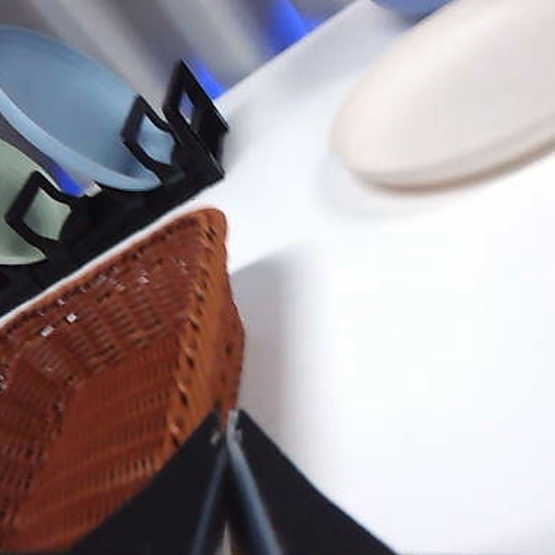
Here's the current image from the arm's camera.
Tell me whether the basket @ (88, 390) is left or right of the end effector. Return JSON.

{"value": "left"}

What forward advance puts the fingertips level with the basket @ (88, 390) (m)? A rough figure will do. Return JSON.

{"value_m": 0.26}

